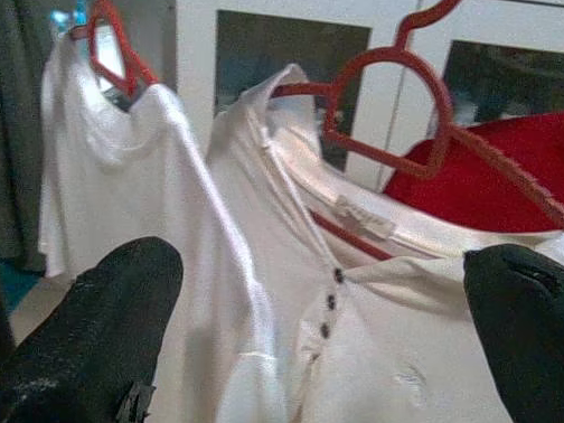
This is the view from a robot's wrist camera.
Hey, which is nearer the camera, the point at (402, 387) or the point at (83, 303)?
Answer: the point at (83, 303)
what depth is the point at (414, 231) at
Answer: 26.3 cm
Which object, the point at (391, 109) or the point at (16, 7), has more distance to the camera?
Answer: the point at (16, 7)
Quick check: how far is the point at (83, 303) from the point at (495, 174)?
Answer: 32.1 cm
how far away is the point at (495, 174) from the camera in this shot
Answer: 32.9 cm
